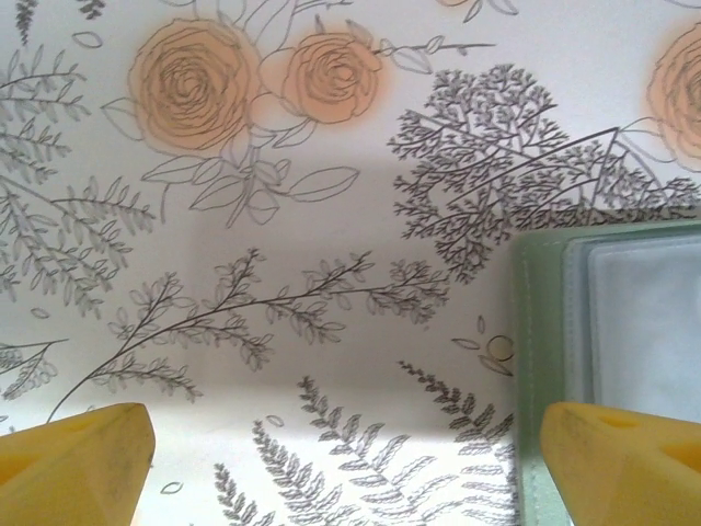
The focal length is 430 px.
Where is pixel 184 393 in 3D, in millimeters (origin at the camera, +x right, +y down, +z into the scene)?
(-51, 39, 127)

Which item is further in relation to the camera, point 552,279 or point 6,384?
point 6,384

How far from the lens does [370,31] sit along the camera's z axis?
0.394 ft

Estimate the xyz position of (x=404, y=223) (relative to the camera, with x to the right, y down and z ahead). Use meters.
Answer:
(0.014, -0.011, 0.121)

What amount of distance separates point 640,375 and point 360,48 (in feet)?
0.375

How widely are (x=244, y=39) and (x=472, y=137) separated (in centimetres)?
7.2

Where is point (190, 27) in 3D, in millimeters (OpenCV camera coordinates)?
(-48, -69, 125)

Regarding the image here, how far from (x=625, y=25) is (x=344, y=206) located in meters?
0.091

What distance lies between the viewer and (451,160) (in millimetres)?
119

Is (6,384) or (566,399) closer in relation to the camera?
(566,399)

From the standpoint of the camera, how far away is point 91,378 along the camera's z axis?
130 mm

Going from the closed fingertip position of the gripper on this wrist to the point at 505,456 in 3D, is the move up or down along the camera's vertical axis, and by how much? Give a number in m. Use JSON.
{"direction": "down", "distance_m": 0.020}

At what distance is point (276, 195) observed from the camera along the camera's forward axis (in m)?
0.124

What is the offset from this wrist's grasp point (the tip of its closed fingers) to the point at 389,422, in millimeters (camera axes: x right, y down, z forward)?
(8, 11, 29)

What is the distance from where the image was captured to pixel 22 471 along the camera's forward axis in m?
0.058

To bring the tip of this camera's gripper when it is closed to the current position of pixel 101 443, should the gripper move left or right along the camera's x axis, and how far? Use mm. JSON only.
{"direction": "left", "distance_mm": 44}

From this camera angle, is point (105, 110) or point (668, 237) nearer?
point (668, 237)

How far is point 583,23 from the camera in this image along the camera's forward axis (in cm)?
11.5

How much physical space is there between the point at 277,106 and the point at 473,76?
56mm

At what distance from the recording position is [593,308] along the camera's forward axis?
4.20 inches

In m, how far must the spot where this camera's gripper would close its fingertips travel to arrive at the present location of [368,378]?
0.029

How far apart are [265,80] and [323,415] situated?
99 millimetres

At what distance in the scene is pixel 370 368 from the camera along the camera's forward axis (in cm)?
12.2

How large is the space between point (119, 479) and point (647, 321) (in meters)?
0.123

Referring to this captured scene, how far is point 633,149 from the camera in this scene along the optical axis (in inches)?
4.52
